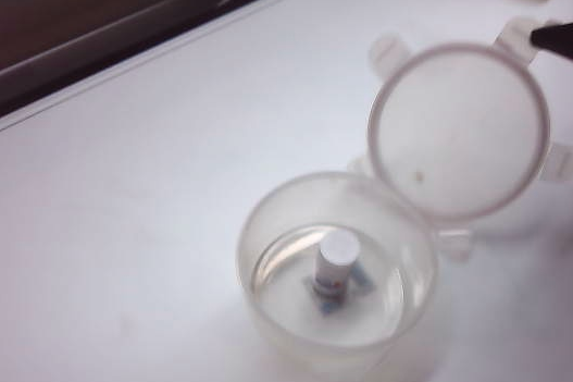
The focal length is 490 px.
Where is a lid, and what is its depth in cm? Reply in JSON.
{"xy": [458, 130], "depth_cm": 41.2}
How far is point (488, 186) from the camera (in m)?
0.406
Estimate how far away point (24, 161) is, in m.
0.462
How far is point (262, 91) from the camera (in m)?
0.531
